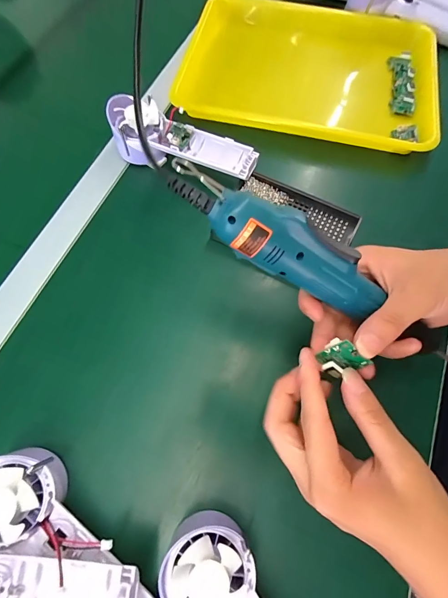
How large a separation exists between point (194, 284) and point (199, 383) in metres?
0.114

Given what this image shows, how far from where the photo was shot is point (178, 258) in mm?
376

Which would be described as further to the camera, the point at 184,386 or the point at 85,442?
the point at 184,386

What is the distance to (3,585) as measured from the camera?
0.705 feet

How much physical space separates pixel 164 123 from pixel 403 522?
0.424 m

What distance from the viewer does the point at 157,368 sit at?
36.4 cm

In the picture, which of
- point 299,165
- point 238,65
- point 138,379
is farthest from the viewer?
point 238,65

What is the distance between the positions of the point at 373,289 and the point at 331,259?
0.149 ft

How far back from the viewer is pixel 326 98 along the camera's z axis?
1.922 ft

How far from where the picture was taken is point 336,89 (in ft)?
1.854

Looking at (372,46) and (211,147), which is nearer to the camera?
(211,147)

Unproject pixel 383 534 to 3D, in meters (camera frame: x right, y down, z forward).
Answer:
(0.093, 0.138, 0.191)

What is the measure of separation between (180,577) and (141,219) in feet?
1.037

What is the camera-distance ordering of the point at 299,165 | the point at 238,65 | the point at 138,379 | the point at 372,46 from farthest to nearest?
1. the point at 238,65
2. the point at 372,46
3. the point at 299,165
4. the point at 138,379

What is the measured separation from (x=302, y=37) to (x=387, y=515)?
613 millimetres

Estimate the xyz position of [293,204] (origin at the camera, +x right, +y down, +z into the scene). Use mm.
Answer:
(79, -107, 367)

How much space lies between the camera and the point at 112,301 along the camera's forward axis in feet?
1.207

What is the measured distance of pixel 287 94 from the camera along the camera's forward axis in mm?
596

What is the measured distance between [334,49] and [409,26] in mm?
104

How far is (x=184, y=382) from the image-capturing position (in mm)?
362

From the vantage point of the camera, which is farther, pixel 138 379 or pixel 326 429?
pixel 138 379

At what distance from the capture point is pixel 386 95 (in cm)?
44.5

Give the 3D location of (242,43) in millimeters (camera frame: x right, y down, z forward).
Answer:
(30, -416, 525)
